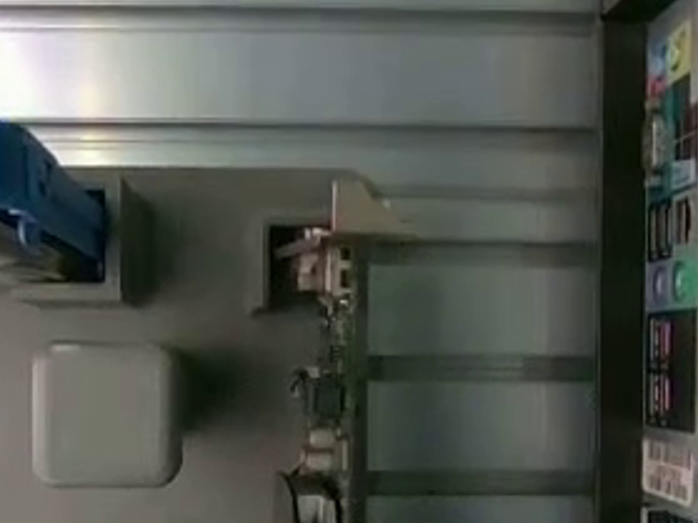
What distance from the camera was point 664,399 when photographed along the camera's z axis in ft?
1.037

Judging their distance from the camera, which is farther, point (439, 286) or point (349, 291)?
point (439, 286)

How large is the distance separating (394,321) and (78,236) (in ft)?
0.400

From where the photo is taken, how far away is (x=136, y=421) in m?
0.189

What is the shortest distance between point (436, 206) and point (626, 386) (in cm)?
8.8

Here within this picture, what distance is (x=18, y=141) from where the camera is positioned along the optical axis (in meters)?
0.184

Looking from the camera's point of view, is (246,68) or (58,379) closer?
(58,379)

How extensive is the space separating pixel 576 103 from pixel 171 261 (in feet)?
0.489

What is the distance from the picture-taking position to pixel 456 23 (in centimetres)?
35.2

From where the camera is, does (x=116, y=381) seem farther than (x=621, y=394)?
No

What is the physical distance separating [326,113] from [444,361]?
9.4 cm

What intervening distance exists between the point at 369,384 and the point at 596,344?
0.252ft

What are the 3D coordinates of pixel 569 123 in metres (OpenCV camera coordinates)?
(0.075, -0.046, 0.352)

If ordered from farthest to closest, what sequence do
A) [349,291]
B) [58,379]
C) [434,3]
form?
[434,3] → [349,291] → [58,379]

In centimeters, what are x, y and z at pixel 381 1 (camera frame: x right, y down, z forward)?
(1.0, -8.8, 35.1)

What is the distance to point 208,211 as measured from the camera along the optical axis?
1.097 ft

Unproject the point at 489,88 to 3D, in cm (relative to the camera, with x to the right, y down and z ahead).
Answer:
(4.7, -5.8, 35.1)

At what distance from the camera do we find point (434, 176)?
348 mm

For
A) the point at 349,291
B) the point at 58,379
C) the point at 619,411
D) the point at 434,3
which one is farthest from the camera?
the point at 434,3

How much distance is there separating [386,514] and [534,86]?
156 mm

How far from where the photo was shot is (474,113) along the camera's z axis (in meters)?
0.350

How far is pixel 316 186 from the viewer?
0.338 metres

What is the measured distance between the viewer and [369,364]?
34.0 centimetres
